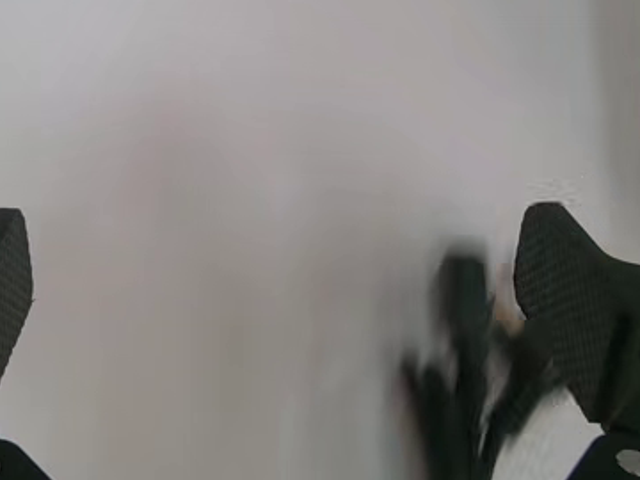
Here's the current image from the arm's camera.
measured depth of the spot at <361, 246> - 13.3 inches
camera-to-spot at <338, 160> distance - 13.5 inches
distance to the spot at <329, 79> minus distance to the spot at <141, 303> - 2.1 inches
